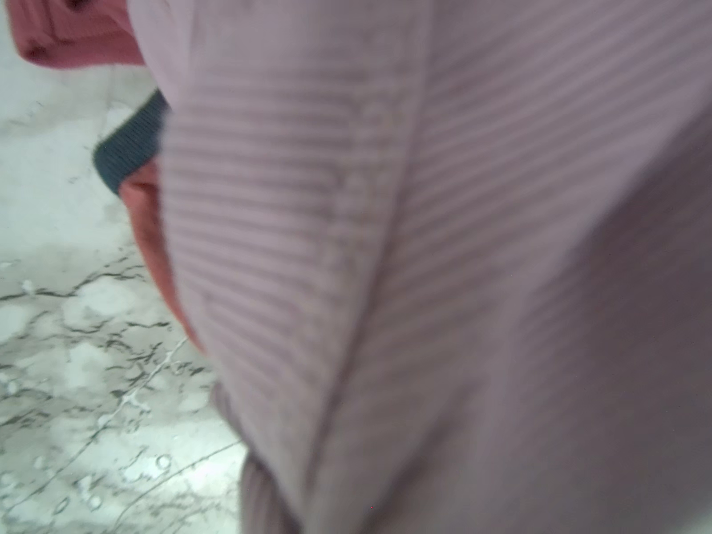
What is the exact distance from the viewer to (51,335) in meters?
0.115

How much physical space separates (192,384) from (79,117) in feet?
0.361

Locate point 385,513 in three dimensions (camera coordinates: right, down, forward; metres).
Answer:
(0.004, 0.035, 0.046)

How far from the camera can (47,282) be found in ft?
0.379

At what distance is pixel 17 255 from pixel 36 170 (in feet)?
0.106

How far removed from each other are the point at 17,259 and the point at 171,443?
91 mm

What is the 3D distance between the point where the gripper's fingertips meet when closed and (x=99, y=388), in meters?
0.099

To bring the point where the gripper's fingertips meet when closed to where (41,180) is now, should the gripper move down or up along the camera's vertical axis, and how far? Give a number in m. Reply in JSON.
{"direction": "up", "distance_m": 0.080}

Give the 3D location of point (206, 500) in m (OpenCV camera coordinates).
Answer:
(-0.058, 0.084, 0.117)

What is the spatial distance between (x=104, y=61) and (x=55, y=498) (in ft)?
0.527

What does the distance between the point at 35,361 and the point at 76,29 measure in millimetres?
120

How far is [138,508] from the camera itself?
0.380ft

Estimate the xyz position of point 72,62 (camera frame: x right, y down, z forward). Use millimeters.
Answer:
(-113, -76, 114)

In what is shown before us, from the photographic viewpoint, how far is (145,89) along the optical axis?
11.7 centimetres

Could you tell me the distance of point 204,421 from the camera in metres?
0.117

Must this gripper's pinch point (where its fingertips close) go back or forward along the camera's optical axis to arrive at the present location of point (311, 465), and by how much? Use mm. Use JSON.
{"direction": "back", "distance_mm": 48}

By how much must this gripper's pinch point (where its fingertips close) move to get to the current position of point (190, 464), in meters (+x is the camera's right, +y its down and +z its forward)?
(-0.061, 0.024, 0.021)

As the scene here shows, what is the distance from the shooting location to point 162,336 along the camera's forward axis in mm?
117

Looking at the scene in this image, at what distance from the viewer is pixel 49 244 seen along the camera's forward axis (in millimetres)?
116

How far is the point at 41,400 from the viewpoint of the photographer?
11.5 cm

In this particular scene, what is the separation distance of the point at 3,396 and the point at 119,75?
126 mm

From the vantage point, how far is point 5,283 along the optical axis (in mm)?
115
